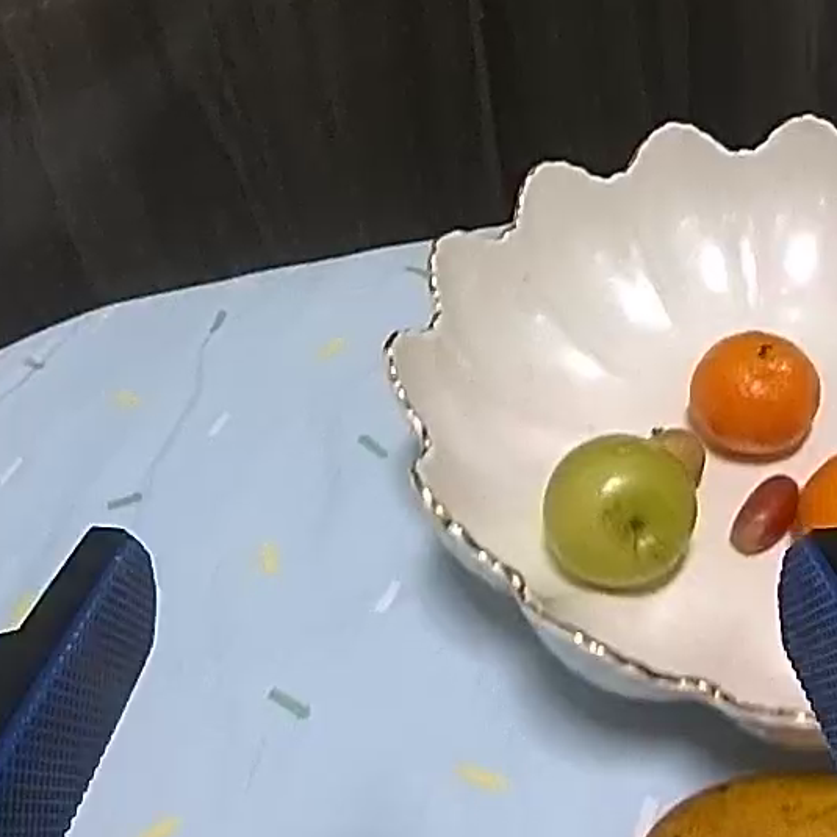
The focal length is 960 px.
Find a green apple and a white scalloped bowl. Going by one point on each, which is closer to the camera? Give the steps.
Green apple: at (620, 495), depth ≈ 28.3 cm
White scalloped bowl: at (576, 318), depth ≈ 39.1 cm
Depths: 28.3 < 39.1
Answer: green apple
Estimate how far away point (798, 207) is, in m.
0.404
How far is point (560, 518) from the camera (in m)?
0.287
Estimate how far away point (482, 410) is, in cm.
34.0
